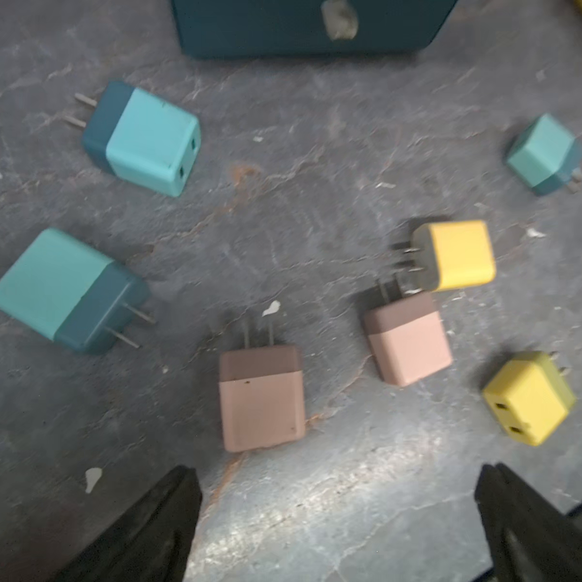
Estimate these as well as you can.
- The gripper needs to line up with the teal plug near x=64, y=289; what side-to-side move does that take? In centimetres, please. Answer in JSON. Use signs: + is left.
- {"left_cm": 12.3}
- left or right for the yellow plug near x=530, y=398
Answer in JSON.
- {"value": "right"}
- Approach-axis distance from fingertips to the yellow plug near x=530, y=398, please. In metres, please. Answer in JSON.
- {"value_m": 0.095}
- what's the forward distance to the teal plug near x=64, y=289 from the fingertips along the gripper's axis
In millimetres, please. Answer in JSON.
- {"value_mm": 69}
